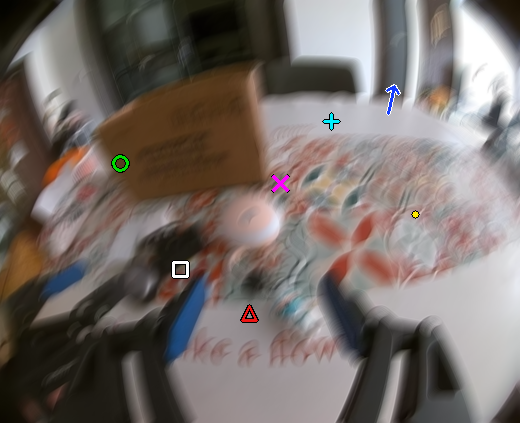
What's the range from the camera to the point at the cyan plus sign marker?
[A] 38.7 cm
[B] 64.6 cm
[A] 38.7 cm
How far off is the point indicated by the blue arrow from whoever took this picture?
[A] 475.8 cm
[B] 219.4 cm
[B] 219.4 cm
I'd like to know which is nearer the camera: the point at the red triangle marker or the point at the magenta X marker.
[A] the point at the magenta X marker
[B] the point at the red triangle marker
[B] the point at the red triangle marker
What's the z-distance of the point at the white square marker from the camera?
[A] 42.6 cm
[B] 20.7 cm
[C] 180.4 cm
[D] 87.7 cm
[B] 20.7 cm
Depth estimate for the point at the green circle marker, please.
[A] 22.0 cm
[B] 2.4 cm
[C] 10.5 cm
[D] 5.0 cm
[A] 22.0 cm
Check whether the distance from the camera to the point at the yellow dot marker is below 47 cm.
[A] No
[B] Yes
[B] Yes
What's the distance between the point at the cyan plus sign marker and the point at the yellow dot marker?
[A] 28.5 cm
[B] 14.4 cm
[A] 28.5 cm
